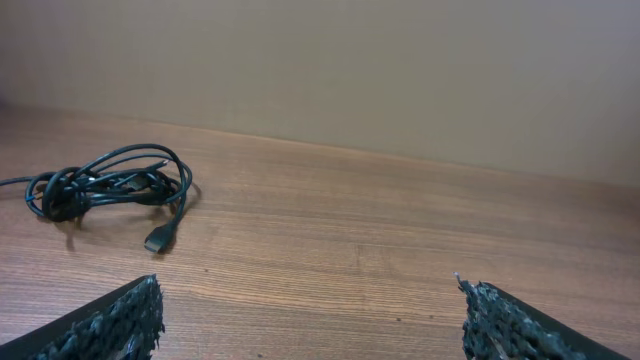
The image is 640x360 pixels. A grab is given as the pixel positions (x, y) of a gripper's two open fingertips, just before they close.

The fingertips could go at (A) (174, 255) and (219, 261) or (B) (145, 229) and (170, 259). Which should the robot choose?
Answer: B

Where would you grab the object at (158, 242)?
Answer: [[140, 236], [182, 243]]

